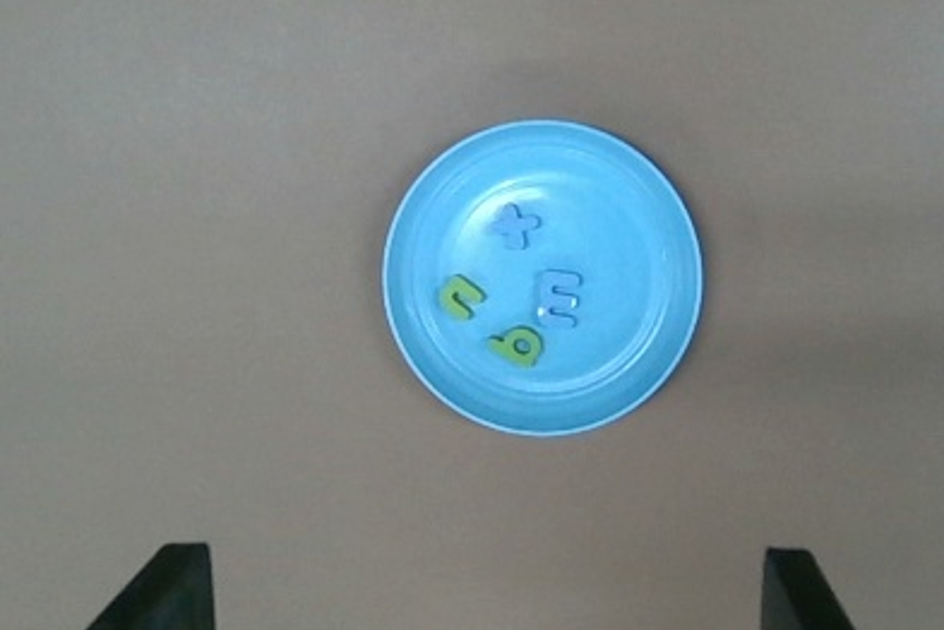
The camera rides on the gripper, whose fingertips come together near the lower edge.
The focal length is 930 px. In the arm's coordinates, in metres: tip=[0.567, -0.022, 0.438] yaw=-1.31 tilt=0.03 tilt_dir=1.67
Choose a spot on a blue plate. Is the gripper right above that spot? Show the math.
Blue plate: pixel (541, 260)
Going straight down, the gripper lands at: (552, 288)
Error right in the picture: about -0.007 m
Error up in the picture: about 0.017 m
Picture right, in the arm's axes = (cos(yaw), sin(yaw)) = (cos(-1.31), sin(-1.31)) = (0.258, -0.966)
Picture up, in the arm's axes = (-sin(yaw), cos(yaw)) = (0.966, 0.258)
Move = error right * picture right + error up * picture up = -0.007 * (0.258, -0.966) + 0.017 * (0.966, 0.258) = (0.015, 0.011) m
Goal = tip + move = (0.567, -0.022) + (0.015, 0.011) = (0.582, -0.011) m
Length of the move = sqrt(0.015^2 + 0.011^2) = 0.019 m
Lined up (within 0.02 m)? 0.019 < 0.02, so yes
